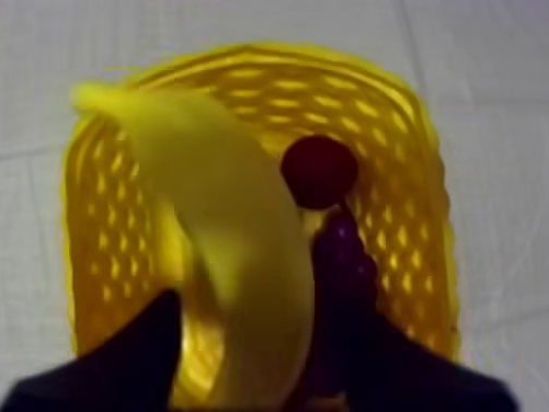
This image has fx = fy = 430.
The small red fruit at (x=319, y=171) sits 10 in from the camera.
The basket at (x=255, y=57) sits 7 in from the camera.
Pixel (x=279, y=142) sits 10 in from the camera.
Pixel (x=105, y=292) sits 7 in from the camera.
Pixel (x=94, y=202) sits 7 in from the camera.
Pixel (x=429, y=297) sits 8 in from the camera.
